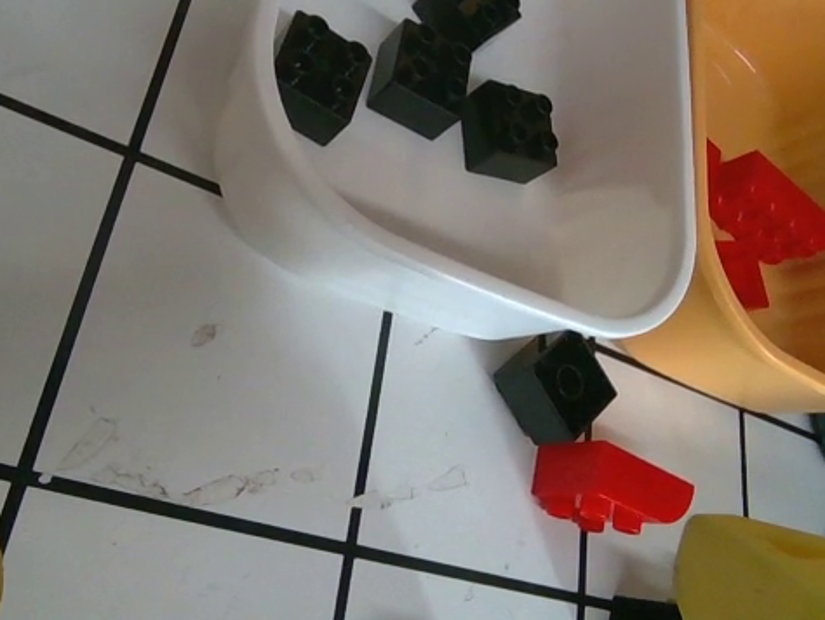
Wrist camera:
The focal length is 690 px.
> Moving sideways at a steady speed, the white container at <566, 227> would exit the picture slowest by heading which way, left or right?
left
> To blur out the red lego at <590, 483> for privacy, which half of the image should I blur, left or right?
right
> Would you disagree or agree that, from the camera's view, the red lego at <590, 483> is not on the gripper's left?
agree
